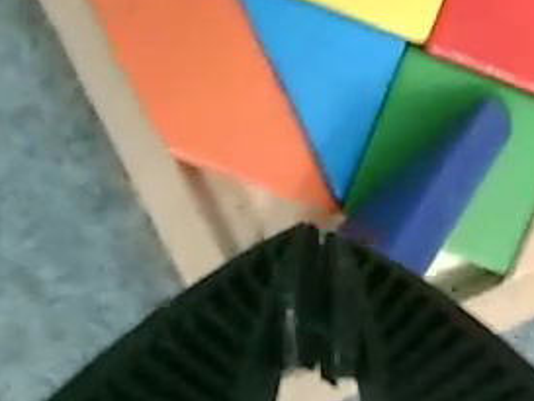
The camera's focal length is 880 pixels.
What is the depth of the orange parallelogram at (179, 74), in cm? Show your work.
True size ≈ 2.5 cm
Edges: (138, 96), (253, 38)
Size in the image = √((253 − 138)² + (96 − 38)²) = 129 px
Depth = focal length × true size ÷ size in the image = 880 × 2.5 ÷ 129 = 17.1 cm
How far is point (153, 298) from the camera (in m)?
0.184
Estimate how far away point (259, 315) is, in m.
0.106
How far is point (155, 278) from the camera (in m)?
0.183
